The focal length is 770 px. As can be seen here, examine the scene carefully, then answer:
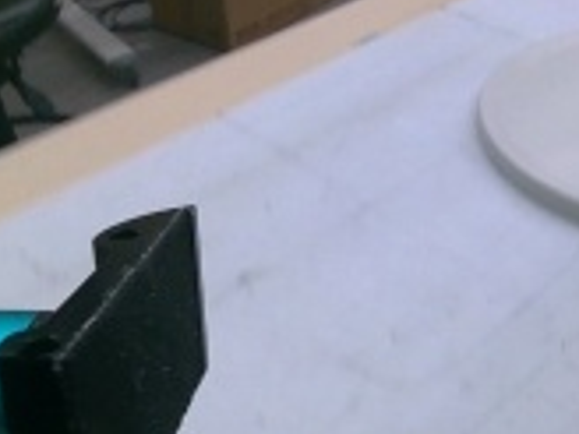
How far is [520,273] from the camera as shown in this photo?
1.119 ft

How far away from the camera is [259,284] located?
1.162 ft

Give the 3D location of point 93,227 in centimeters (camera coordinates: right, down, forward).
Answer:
(-9.6, 0.5, 39.8)

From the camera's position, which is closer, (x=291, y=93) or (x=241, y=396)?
(x=241, y=396)

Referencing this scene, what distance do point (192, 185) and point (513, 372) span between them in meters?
0.201

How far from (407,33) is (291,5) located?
1480mm

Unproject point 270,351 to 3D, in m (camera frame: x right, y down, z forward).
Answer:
(-0.007, 0.056, 0.322)

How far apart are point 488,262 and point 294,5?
5.614ft

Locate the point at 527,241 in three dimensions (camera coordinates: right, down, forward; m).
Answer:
(0.115, 0.012, 0.357)

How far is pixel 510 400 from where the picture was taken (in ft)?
0.949

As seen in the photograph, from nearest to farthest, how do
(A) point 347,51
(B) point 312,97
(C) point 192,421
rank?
(C) point 192,421, (B) point 312,97, (A) point 347,51

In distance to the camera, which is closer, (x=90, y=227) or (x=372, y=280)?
(x=372, y=280)

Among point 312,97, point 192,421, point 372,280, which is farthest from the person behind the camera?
point 312,97

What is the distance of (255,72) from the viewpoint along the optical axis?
53.0cm

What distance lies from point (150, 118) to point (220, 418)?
0.245 meters

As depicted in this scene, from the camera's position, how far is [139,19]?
206.8 centimetres

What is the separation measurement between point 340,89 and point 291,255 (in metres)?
0.153

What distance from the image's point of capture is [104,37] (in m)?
1.830

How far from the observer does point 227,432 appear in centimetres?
29.4

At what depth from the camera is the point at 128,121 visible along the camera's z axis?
19.35 inches

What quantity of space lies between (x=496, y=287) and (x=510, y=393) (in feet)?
0.192

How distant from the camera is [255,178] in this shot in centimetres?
41.9

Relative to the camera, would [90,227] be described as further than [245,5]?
No
